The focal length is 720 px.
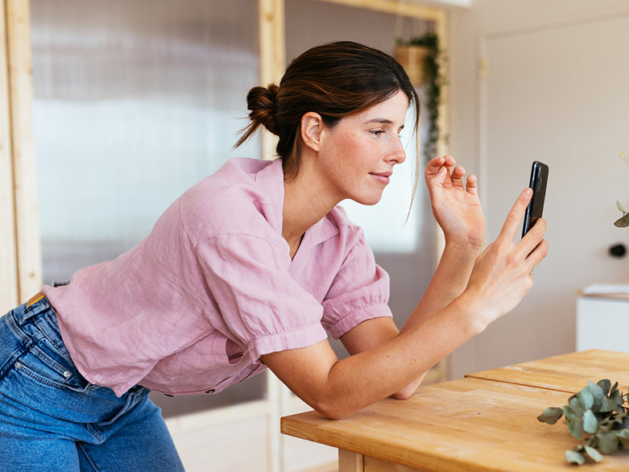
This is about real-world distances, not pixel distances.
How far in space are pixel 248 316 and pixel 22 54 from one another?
76.8 inches

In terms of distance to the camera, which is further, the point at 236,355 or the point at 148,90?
the point at 148,90

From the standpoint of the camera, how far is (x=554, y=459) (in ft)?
3.01

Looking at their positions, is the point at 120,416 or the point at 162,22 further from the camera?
the point at 162,22

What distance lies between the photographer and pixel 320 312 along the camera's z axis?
3.77 ft

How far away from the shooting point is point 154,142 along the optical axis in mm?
3014

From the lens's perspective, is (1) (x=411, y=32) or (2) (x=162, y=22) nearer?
(2) (x=162, y=22)

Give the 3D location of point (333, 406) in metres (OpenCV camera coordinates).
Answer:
(0.03, 0.27, 1.12)

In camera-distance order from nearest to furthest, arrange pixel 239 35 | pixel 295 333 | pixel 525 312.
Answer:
pixel 295 333 < pixel 239 35 < pixel 525 312

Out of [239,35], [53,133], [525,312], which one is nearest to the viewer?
[53,133]

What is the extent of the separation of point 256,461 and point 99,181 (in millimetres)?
1466

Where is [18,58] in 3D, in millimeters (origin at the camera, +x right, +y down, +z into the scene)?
(-1073, -643, 2616)

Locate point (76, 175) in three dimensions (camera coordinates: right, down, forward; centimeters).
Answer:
(-92, -23, 278)

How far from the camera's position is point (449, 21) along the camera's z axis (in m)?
4.30

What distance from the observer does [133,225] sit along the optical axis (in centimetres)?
297

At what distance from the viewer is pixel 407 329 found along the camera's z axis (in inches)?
53.4

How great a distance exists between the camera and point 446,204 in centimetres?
142

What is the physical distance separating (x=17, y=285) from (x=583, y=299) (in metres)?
2.22

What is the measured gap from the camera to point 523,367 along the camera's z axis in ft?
5.17

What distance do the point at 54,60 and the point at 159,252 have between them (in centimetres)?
177

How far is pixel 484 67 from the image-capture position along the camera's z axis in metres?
4.14

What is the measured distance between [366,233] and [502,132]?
1.01m

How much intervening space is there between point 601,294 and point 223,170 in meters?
2.11
